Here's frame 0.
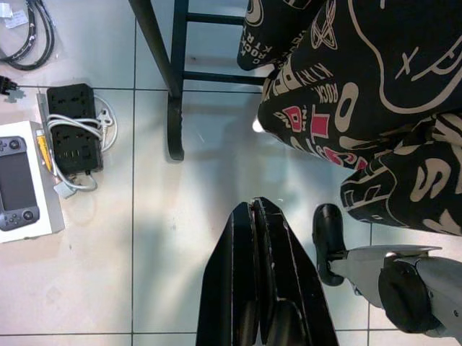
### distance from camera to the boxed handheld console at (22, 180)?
approx. 61.7 cm

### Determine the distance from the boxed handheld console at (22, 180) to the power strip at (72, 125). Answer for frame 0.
approx. 15.6 cm

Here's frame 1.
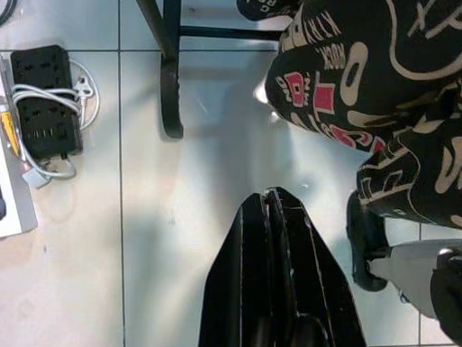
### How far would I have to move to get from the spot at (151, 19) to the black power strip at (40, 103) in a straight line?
approx. 38.1 cm

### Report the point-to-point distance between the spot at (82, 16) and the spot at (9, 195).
approx. 34.3 cm

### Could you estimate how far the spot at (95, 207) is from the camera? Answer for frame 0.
approx. 68.0 cm

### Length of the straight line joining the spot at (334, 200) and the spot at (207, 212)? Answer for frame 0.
approx. 30.3 cm

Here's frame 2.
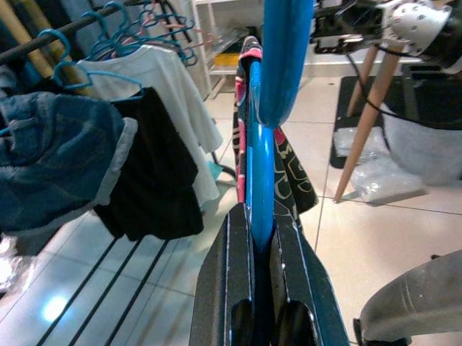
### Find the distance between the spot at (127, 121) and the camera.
approx. 64.0 cm

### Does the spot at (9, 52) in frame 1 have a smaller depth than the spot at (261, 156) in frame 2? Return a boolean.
false

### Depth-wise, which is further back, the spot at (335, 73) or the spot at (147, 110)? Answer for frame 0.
the spot at (147, 110)

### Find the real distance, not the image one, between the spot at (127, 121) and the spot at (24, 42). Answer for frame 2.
approx. 28.0 cm

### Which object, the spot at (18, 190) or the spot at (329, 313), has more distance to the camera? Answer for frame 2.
the spot at (18, 190)

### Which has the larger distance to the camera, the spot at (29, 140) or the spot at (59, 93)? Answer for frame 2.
the spot at (59, 93)

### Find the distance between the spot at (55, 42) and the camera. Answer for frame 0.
approx. 65.9 cm

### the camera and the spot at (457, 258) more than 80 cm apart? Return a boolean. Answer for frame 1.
false

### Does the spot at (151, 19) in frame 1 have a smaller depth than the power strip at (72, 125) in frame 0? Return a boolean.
true

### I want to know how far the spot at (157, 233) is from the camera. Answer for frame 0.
approx. 69.4 cm

